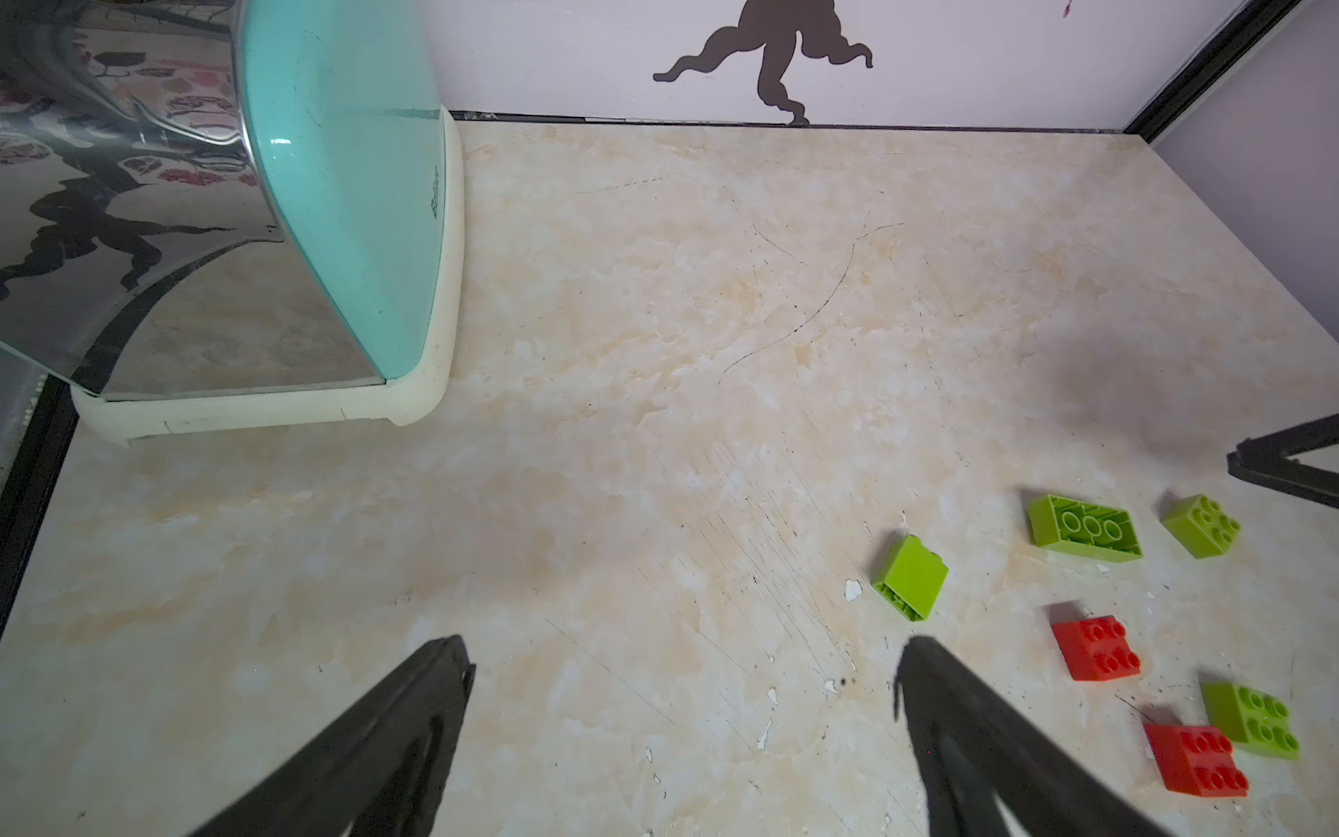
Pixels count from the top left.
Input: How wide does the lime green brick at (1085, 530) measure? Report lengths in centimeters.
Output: 3.6 centimetres
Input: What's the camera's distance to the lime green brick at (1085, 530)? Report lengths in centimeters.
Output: 32.3 centimetres
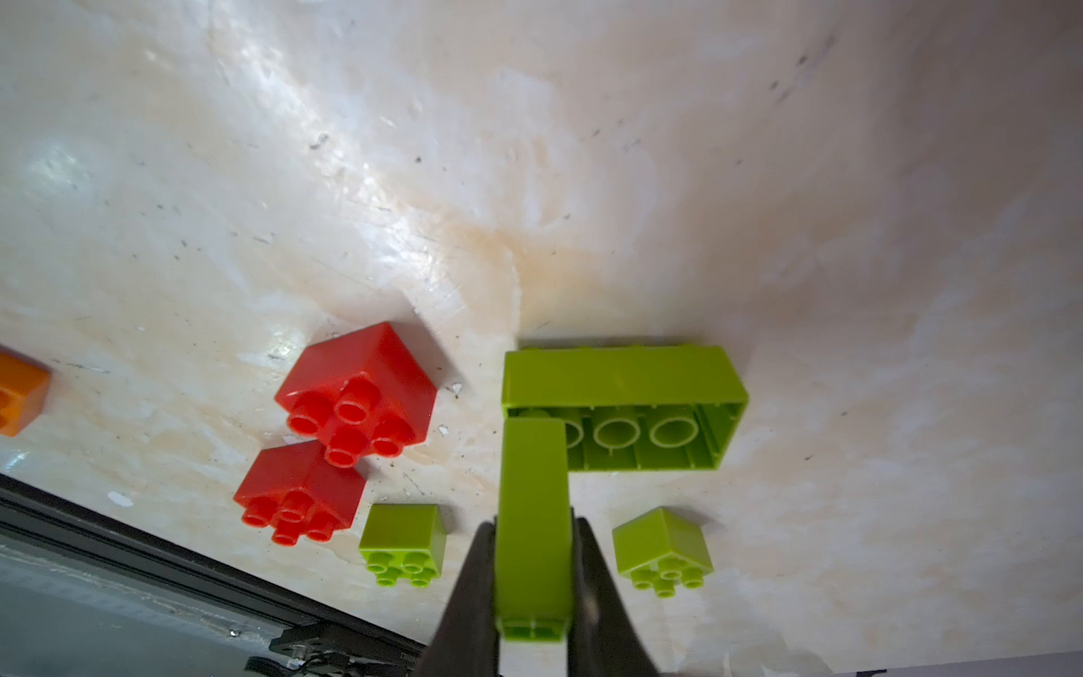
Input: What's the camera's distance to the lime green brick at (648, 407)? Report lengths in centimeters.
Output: 10.7 centimetres
